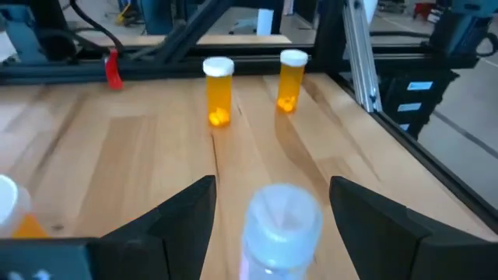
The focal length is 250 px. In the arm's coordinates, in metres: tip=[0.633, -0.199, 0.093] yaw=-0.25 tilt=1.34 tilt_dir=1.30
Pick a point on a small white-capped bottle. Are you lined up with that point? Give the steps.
Small white-capped bottle: at (279, 226)
Going straight down, the gripper lands at: (273, 193)
Gap right in the picture ≈ 0.001 m
Gap up in the picture ≈ -0.016 m
Picture right, in the arm's axes = (cos(yaw), sin(yaw)) = (cos(-0.25), sin(-0.25)) = (0.969, -0.247)
Picture up, in the arm's axes = (-sin(yaw), cos(yaw)) = (0.247, 0.969)
Move = gap right · picture right + gap up · picture up = 0.001 · (0.969, -0.247) + (-0.016) · (0.247, 0.969) = (-0.003, -0.016) m
Target = tip + move = (0.633, -0.199) + (-0.003, -0.016) = (0.630, -0.215) m
Distance to move = √((-0.003)² + (-0.016)²) = 0.016 m
Lined up (within 0.02 m)? 0.016 < 0.02, so yes
